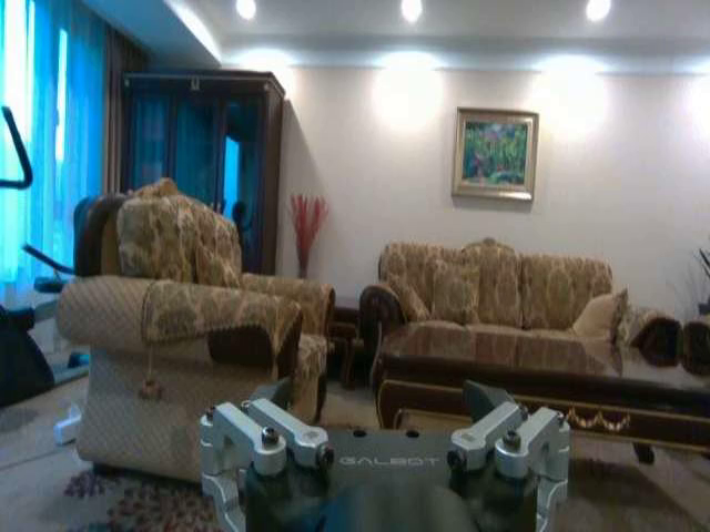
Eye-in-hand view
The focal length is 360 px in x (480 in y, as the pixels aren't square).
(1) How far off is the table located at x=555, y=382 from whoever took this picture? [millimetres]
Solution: 1518mm
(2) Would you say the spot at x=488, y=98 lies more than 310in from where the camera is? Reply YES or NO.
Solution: NO
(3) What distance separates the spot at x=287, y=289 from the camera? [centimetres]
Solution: 230.8cm
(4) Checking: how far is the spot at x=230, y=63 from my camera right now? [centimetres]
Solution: 389.8cm
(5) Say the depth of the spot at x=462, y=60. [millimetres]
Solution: 3583mm
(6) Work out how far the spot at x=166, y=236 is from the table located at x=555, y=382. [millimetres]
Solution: 1789mm
